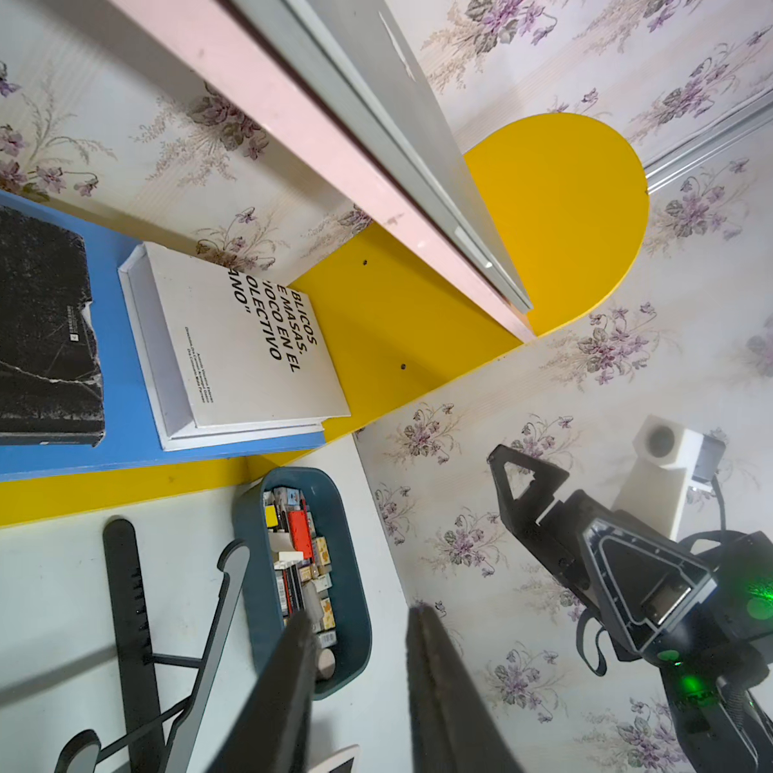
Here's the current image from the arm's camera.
**how far in front of the tool tip is the white book, along the approach
(in meters) Number only.**
0.305

**Do we move right or left to line up with the white book?**
left

